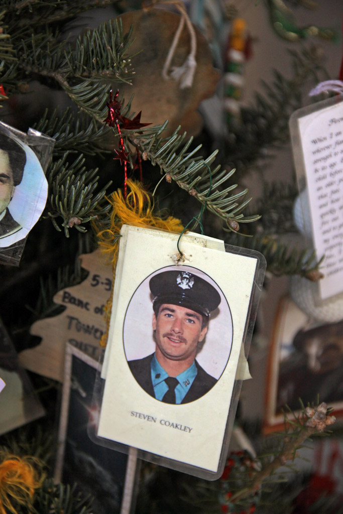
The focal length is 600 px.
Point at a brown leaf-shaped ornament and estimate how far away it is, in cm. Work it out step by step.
Pixel: (151, 69)
Endpoints: (148, 9), (188, 133)
Size in the image = sqrt((188 - 148)^2 + (133 - 9)^2) = 130 px
True size: about 7.1 cm
Distance = focal length * true size / size in the image = 600 * 7.1 / 130 = 32.8 cm
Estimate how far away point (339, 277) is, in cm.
34.0
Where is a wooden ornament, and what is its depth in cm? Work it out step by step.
Pixel: (72, 320)
Endpoints: (39, 373), (108, 264)
Size in the image = sqrt((108 - 39)^2 + (373 - 264)^2) = 129 px
True size: about 7.4 cm
Distance = focal length * true size / size in the image = 600 * 7.4 / 129 = 34.4 cm
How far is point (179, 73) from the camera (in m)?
0.33
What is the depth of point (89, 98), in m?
0.27
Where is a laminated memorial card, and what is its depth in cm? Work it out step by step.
Pixel: (177, 348)
Endpoints: (163, 464), (190, 241)
Size in the image = sqrt((190 - 163)^2 + (464 - 241)^2) = 225 px
True size: about 10.3 cm
Distance = focal length * true size / size in the image = 600 * 10.3 / 225 = 27.5 cm
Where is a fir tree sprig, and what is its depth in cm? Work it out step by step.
Pixel: (194, 173)
Endpoints: (123, 129), (252, 221)
Size in the image = sqrt((252 - 123)^2 + (221 - 129)^2) = 158 px
True size: about 7.0 cm
Distance = focal length * true size / size in the image = 600 * 7.0 / 158 = 26.6 cm
